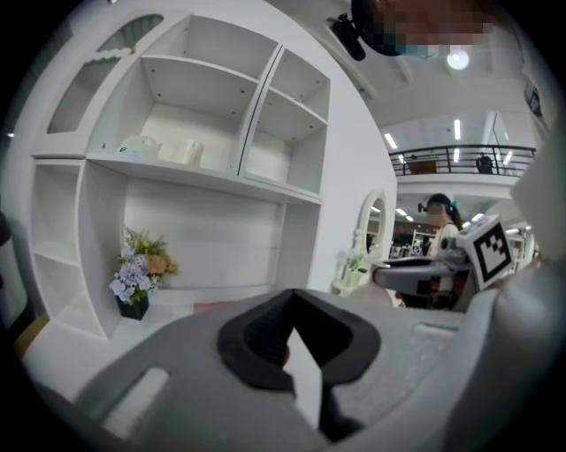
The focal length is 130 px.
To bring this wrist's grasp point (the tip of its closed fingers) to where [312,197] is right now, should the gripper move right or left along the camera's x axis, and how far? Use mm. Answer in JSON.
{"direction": "right", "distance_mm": 91}

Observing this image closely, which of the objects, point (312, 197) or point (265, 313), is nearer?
point (265, 313)

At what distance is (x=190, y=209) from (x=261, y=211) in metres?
0.305

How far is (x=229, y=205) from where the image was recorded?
53.6 cm

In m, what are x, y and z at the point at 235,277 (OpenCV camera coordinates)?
(-0.241, 0.256, 0.589)

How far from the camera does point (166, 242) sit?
0.411m

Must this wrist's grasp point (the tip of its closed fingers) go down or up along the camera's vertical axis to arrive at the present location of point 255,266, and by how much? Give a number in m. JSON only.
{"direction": "down", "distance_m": 0.157}

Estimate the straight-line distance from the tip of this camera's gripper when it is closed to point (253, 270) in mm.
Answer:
584

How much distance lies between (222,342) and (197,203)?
0.544 metres

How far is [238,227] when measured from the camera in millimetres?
570

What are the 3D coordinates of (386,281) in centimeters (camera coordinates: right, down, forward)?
(12.9, 7.4, 14.1)

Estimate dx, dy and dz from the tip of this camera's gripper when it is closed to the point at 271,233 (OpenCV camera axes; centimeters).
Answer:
(-8.5, -0.6, 55.6)

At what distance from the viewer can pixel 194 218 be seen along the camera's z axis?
463mm

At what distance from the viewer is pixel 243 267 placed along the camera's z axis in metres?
0.607

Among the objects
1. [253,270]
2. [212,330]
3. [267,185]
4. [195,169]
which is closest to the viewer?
[212,330]

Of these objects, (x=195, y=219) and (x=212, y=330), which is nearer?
(x=212, y=330)

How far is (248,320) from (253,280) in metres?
0.649

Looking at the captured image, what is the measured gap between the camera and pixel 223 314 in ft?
0.209

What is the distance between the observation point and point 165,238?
408 mm

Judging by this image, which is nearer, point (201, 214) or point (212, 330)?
point (212, 330)

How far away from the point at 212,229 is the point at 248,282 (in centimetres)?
31.6

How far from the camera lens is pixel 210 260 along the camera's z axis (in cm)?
51.7

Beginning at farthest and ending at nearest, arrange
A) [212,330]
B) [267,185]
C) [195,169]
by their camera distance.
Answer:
[267,185] > [195,169] > [212,330]

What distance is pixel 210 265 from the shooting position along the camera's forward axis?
0.518m

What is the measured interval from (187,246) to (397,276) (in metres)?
0.627

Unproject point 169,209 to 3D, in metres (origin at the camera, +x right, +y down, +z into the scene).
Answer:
(-0.438, -0.055, 0.405)

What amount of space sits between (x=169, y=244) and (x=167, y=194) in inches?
7.60
